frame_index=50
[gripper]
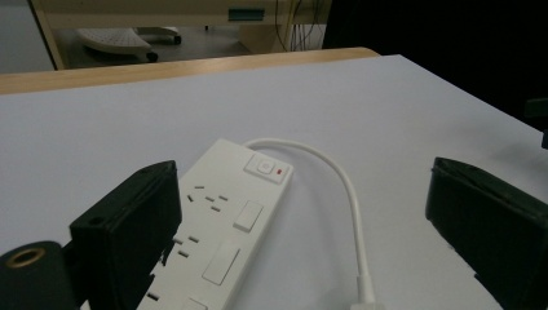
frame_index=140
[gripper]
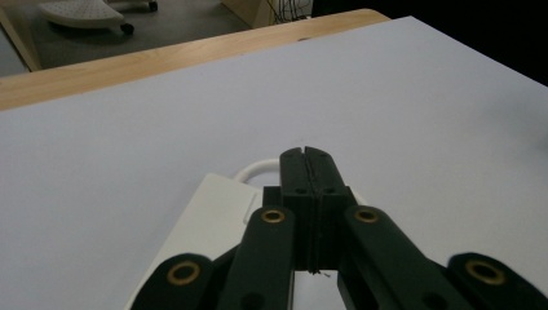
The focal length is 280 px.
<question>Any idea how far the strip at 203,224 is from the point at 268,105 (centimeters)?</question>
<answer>17.4 centimetres</answer>
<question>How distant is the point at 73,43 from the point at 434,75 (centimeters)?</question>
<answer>168.0 centimetres</answer>
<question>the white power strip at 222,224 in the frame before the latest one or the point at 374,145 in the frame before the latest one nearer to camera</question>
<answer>The white power strip at 222,224 in the frame before the latest one</answer>
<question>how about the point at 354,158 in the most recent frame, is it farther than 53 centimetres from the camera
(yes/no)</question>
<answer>No</answer>
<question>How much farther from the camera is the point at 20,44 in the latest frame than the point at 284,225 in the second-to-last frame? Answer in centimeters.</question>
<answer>80.7 centimetres</answer>
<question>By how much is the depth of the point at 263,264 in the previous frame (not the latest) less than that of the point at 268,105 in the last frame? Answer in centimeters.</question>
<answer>10.2 centimetres</answer>
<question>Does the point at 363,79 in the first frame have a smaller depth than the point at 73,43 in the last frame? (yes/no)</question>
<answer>Yes</answer>
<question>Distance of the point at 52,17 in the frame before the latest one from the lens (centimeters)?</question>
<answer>109.9 centimetres</answer>
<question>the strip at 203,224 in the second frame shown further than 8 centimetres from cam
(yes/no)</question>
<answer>Yes</answer>
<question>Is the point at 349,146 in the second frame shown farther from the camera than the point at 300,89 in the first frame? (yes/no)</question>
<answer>No</answer>
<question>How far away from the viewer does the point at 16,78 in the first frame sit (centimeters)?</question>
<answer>38.7 centimetres</answer>
